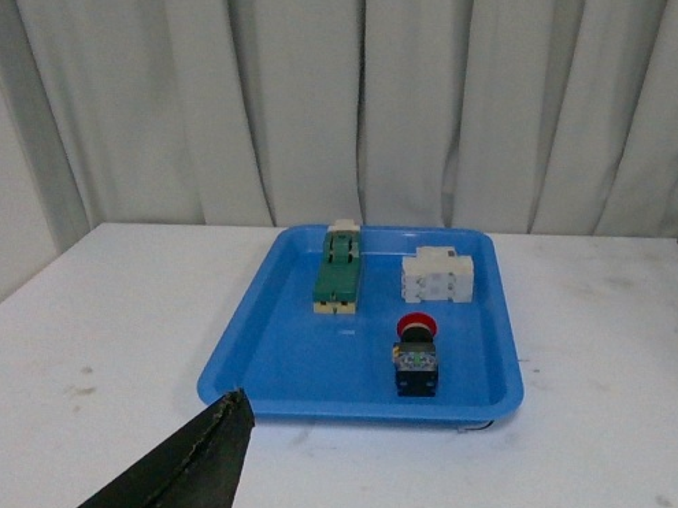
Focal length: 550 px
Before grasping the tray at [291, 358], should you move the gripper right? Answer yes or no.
no
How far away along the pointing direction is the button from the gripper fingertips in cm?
Still 30.0 cm.
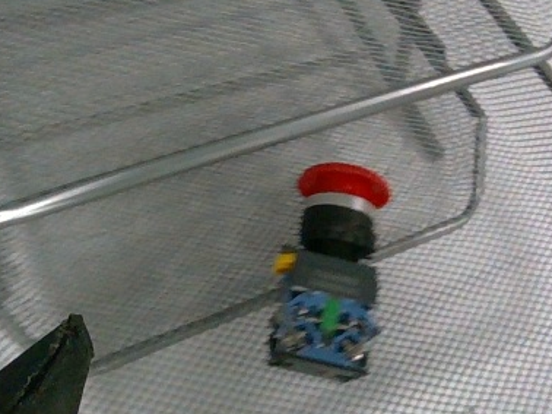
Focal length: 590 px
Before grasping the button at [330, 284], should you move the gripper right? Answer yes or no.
yes
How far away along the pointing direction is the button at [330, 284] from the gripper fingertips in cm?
Still 9.1 cm.
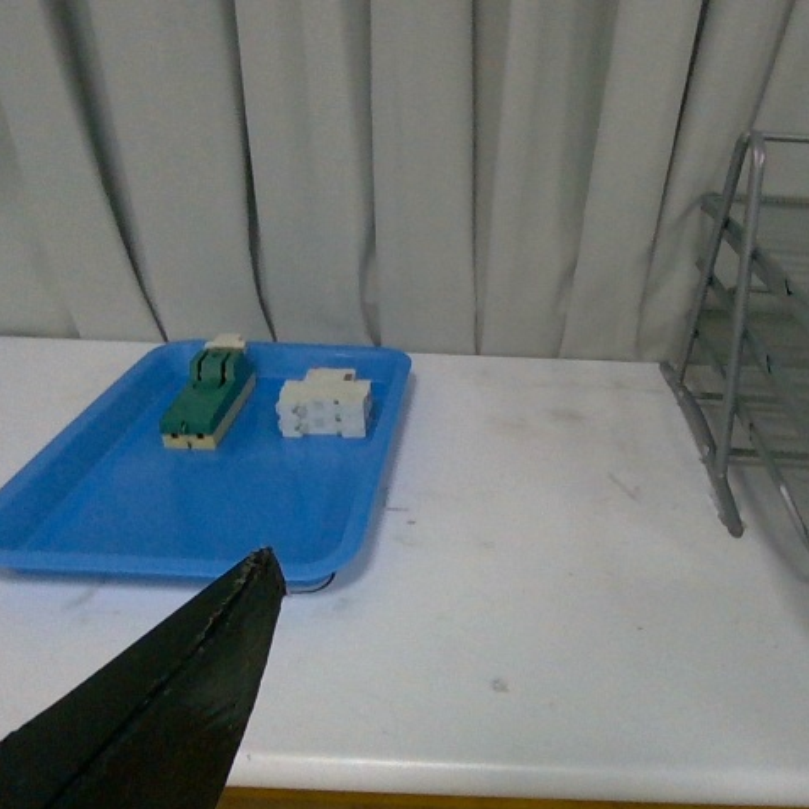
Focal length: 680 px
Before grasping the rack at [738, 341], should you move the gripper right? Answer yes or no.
yes
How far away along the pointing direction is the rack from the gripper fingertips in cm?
Still 37.4 cm.
